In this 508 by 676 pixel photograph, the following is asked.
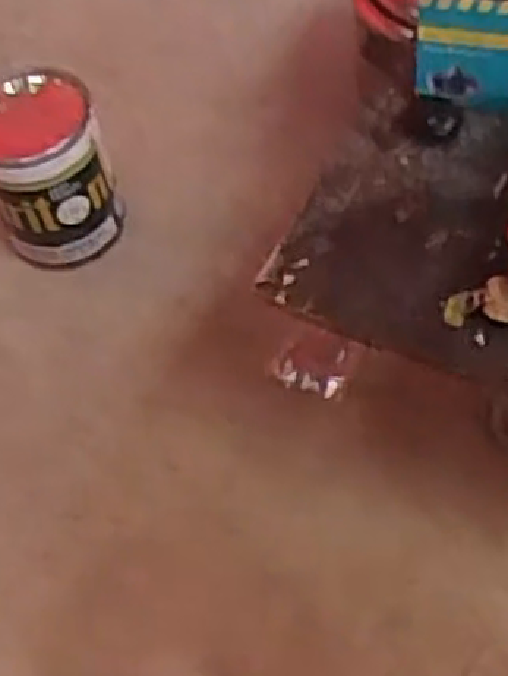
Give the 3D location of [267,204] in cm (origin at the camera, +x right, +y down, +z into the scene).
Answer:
(1.8, -18.5, 146.9)

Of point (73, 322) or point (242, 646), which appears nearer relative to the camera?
point (242, 646)

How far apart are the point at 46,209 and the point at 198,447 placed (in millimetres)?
336

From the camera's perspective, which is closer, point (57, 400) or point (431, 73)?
point (431, 73)

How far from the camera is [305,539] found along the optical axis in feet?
3.88

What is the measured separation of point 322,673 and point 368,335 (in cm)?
37.2

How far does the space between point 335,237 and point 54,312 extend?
1.471 ft

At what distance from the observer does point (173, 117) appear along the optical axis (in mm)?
1541

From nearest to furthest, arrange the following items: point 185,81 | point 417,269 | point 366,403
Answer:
point 417,269 → point 366,403 → point 185,81

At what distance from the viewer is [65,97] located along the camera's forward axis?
1.25 metres

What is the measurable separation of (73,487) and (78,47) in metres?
0.67

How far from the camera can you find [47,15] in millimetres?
1522

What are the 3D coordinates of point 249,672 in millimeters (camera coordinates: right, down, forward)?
(-5, 354, 1087)

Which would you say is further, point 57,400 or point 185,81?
point 185,81

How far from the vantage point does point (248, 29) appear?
1.58 m

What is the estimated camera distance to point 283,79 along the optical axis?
1552 millimetres

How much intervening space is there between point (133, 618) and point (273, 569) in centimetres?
16.4

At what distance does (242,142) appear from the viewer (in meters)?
1.53

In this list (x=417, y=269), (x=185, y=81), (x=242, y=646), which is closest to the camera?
(x=417, y=269)

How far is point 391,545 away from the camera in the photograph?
1.17m

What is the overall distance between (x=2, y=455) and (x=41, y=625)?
0.22m

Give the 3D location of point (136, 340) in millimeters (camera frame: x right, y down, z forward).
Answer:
(-145, 3, 1293)

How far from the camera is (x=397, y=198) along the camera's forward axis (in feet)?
3.39
